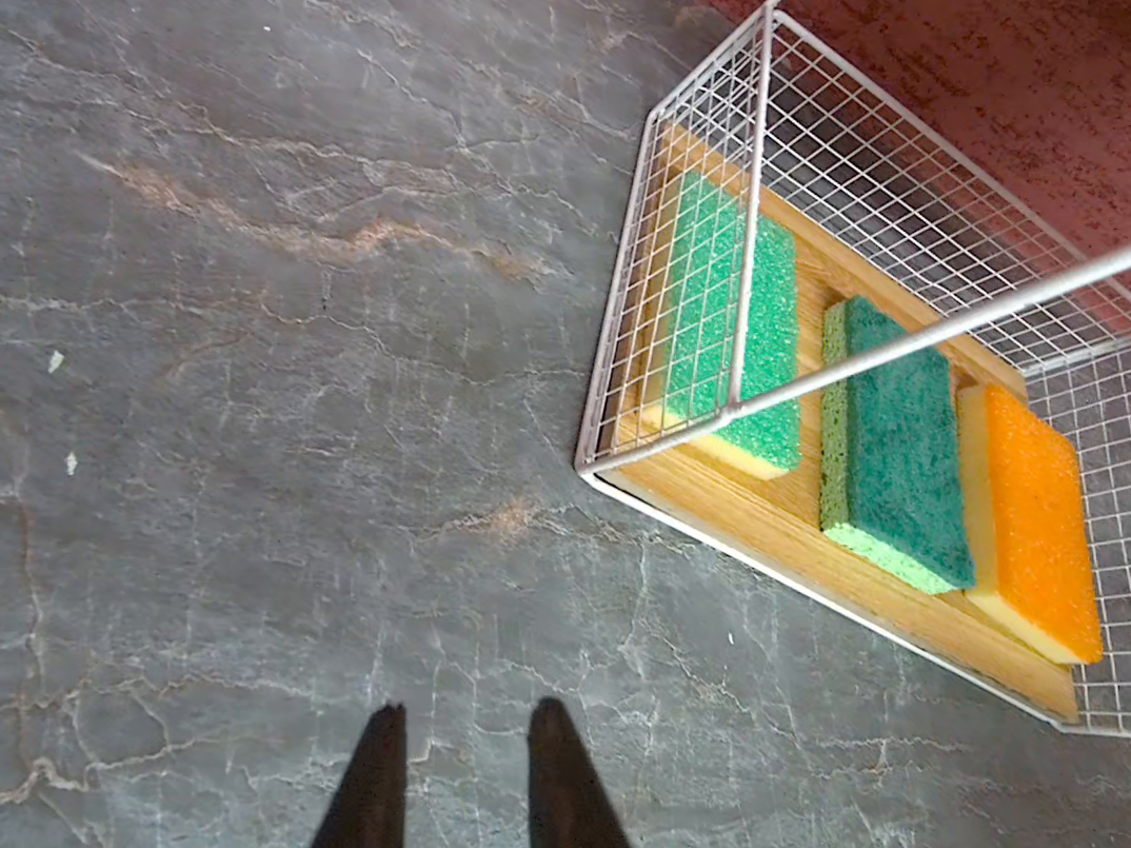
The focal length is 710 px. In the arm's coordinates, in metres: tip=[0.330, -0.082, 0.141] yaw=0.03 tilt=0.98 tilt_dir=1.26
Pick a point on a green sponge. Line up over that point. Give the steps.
Green sponge: pixel (893, 518)
Spot straight below the gripper: (248, 721)
Offset right in the picture ≈ 0.254 m
Offset up in the picture ≈ 0.067 m
Picture right, in the arm's axes = (cos(yaw), sin(yaw)) = (cos(0.03), sin(0.03)) = (1.000, 0.030)
Picture up, in the arm's axes = (-sin(yaw), cos(yaw)) = (-0.030, 1.000)
Move = offset right × picture right + offset up × picture up = 0.254 × (1.000, 0.030) + 0.067 × (-0.030, 1.000) = (0.252, 0.075) m
Goal = tip + move = (0.330, -0.082) + (0.252, 0.075) = (0.582, -0.007) m
Distance to move = √(0.252² + 0.075²) = 0.263 m
Lined up already (within 0.02 m)? 0.263 ≥ 0.02, so no
